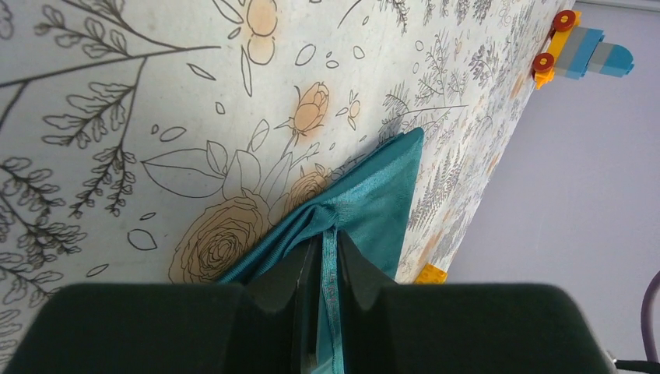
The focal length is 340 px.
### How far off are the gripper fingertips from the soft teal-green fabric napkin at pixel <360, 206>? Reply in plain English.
Straight-line range from the fingertips to the soft teal-green fabric napkin: 1in.

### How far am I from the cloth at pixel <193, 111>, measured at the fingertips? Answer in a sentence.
The gap between the jaw tips and the cloth at pixel <193, 111> is about 3in.

